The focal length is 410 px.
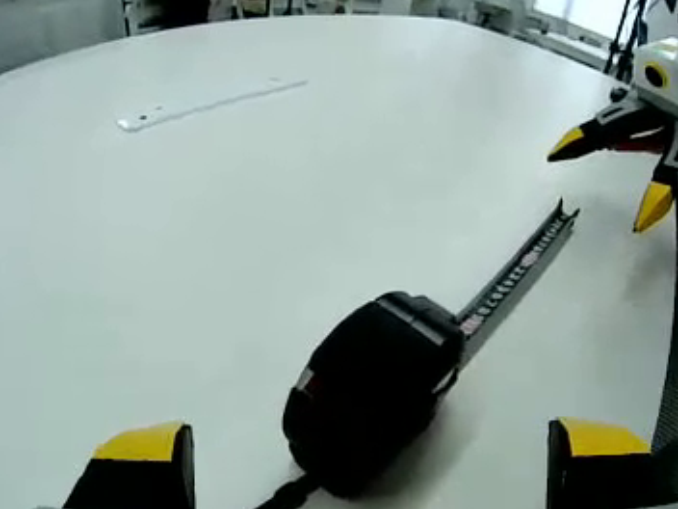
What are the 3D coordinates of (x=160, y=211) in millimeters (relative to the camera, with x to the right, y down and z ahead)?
(-153, -34, 325)

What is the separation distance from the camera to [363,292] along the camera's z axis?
0.919 ft

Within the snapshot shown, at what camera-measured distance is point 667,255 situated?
0.35 meters

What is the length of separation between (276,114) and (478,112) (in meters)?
0.33

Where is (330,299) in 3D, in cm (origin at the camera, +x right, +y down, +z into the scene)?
(-0.6, 3.0, 27.2)

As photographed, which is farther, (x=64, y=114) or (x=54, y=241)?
(x=64, y=114)

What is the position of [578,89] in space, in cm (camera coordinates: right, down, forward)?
(65.9, -45.5, 92.9)

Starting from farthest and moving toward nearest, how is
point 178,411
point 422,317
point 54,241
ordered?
point 54,241, point 178,411, point 422,317

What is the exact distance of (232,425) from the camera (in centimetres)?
19.7

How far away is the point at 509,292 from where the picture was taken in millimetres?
279

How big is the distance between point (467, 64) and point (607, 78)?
0.88 m

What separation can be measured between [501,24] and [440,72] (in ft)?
13.13

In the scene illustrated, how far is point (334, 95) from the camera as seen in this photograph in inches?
22.81

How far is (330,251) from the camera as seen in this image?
0.31 m

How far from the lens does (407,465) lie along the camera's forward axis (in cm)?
18.7

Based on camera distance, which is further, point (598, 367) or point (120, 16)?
point (120, 16)

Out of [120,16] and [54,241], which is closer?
[54,241]

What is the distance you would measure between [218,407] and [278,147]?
0.30 m

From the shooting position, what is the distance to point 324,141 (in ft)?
1.48

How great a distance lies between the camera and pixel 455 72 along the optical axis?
0.80 metres

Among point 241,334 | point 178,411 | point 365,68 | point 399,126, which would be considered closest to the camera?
point 178,411

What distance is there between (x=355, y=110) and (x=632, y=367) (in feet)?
1.50

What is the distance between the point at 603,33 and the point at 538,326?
5.82m
